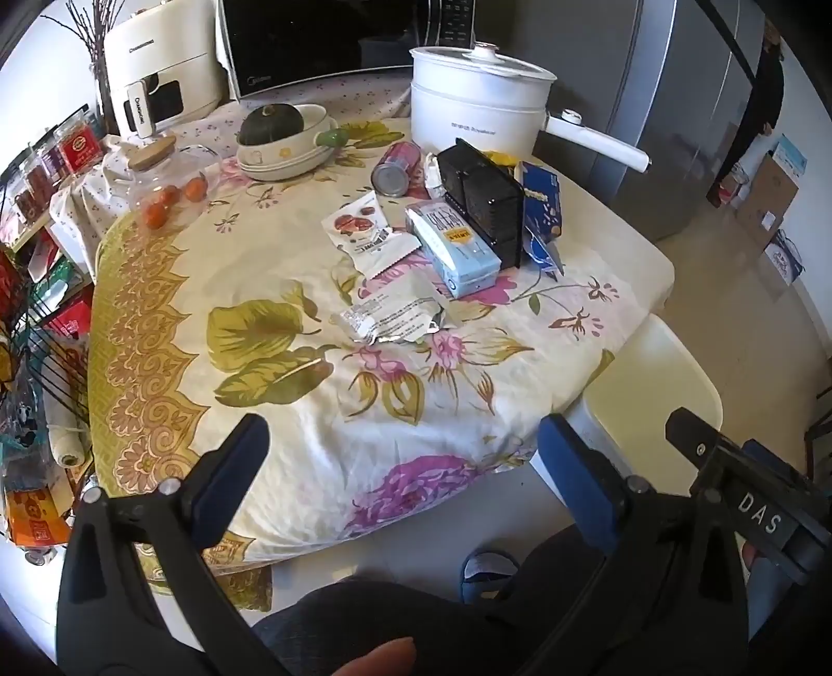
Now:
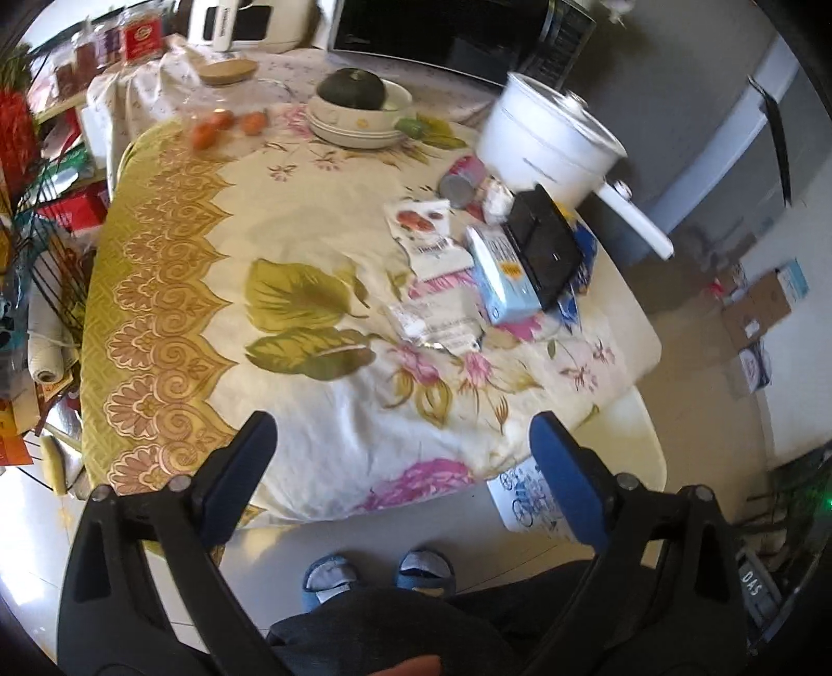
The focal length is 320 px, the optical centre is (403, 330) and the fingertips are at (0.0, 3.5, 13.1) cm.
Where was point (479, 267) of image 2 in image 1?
[425, 244]
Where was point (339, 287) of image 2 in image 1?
[289, 311]
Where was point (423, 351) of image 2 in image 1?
[382, 347]
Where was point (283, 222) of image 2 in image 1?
[233, 268]
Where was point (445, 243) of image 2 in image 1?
[385, 233]
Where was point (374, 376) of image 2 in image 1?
[335, 387]
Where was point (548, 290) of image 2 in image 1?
[508, 243]
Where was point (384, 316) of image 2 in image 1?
[336, 325]
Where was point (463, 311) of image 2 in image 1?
[413, 293]
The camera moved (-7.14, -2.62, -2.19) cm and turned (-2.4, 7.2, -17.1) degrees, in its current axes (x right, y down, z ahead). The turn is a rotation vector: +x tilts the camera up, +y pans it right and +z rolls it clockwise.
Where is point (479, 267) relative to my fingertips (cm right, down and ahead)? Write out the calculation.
Match in image 1: (425, 244)
Lens distortion: small
With the camera's turn undone = (425, 244) rotated by (2.4, -7.2, 17.1) degrees = (412, 235)
Disparity in x = 412 − 479 = -67 px
Pixels from centre = 412 − 403 = 9 px
Depth = (focal length × move right − pixels from centre × move ahead) / disparity = (320 × (-7.14) − 9 × (-2.19)) / (-67) = (-2284.8 − (-19.71)) / (-67) = -2265.09 / (-67) = 33.8 cm
Right of the camera ≈ 8.3 cm
Down from the camera ≈ -6.8 cm
From the fingertips = (right, down, depth) − fingertips = (8.3, -6.8, 33.8) − (0.0, 3.5, 13.1) = (8.3, -10.3, 20.7) cm
Between the fingers? no
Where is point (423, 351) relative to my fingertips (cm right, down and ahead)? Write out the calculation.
Match in image 1: (382, 347)
Lens distortion: small
With the camera's turn undone = (382, 347) rotated by (2.4, -7.2, 17.1) degrees = (340, 321)
Disparity in x = 340 − 423 = -83 px
Pixels from centre = 340 − 403 = -63 px
Depth = (focal length × move right − pixels from centre × move ahead) / disparity = (320 × (-7.14) − (-63) × (-2.19)) / (-83) = (-2284.8 − 137.97) / (-83) = -2422.77 / (-83) = 29.2 cm
Right of the camera = (x − centre x) × depth / focal length = (423 − 403) × 29.2 / 320 = 1.8 cm
Down from the camera = (y − centre y) × depth / focal length = (351 − 330) × 29.2 / 320 = 1.9 cm
From the fingertips = (right, down, depth) − fingertips = (1.8, 1.9, 29.2) − (0.0, 3.5, 13.1) = (1.8, -1.6, 16.1) cm
Between the fingers? no
